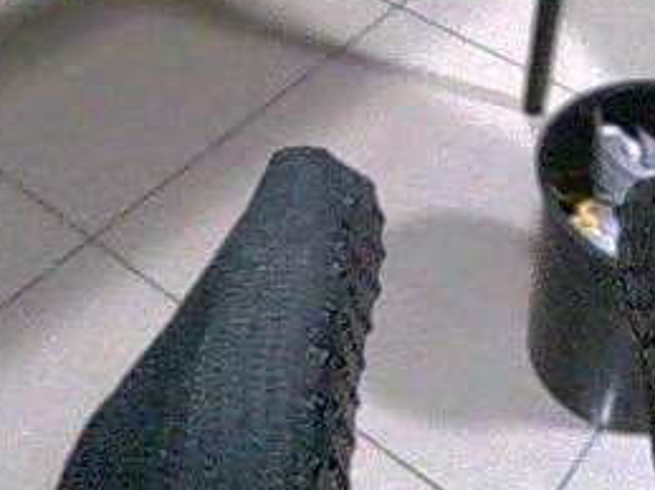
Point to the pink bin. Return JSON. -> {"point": null}
For the bin and the spot at pixel (347,344), whose distance to the camera is larger? Return JSON. -> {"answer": "bin"}
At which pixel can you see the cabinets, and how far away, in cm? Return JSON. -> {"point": null, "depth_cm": null}
